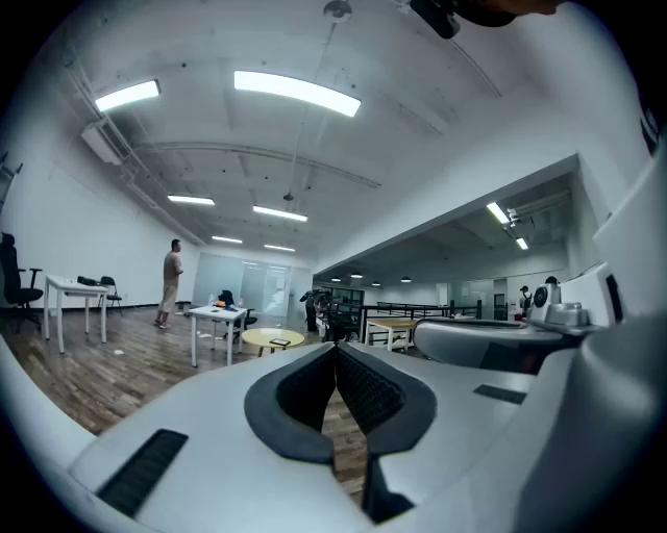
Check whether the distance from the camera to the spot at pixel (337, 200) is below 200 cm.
no
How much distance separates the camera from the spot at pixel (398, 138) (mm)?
2033 mm
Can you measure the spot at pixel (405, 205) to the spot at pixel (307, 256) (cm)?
453.2 cm
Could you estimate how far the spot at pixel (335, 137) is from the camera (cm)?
217.6 cm
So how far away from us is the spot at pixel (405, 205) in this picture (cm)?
218.6 cm
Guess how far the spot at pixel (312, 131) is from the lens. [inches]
81.2 in
